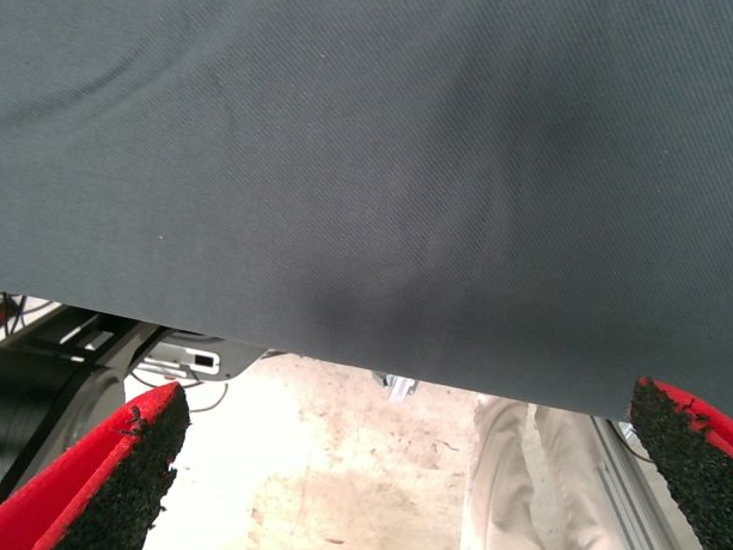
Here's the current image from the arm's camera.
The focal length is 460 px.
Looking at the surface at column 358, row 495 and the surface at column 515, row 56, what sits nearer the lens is the surface at column 515, row 56.
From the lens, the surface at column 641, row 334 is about 162 mm away.
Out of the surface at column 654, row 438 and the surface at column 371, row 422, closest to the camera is the surface at column 654, row 438.
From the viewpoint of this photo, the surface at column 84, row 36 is 120 mm away.
